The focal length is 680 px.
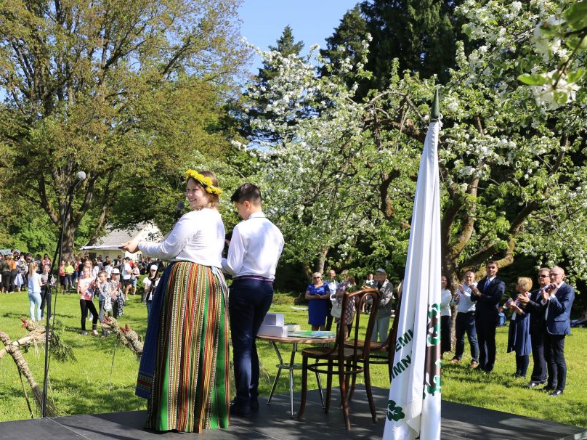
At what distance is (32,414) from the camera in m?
6.45

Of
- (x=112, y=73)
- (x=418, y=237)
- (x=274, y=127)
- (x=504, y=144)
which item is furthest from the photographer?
(x=112, y=73)

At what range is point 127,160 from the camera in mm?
28111

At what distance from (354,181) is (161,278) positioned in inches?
334

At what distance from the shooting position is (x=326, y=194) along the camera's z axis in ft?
38.1

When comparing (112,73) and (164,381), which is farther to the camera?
(112,73)

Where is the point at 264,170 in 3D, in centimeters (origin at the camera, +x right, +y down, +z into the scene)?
(-53, -90, 1219)

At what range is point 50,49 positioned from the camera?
27099 mm

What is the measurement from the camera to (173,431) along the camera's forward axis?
15.1 ft

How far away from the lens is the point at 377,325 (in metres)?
12.3

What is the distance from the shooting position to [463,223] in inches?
506

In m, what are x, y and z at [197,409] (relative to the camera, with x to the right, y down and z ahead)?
(-0.65, 1.28, 4.58)

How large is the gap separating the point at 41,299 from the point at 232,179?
932cm

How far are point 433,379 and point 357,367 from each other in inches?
76.8

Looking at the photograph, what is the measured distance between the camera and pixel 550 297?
333 inches

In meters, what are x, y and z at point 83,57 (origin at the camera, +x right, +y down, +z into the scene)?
(-8.56, -6.61, 27.51)

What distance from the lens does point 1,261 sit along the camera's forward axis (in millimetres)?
28978

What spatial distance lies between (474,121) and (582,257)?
351 cm

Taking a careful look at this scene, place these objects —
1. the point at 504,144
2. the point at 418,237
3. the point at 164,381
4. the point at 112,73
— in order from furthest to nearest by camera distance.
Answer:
the point at 112,73, the point at 504,144, the point at 164,381, the point at 418,237

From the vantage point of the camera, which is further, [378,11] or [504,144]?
[378,11]

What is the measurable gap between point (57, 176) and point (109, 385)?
2094cm

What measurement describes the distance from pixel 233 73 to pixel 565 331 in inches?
1012

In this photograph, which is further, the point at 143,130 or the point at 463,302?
the point at 143,130
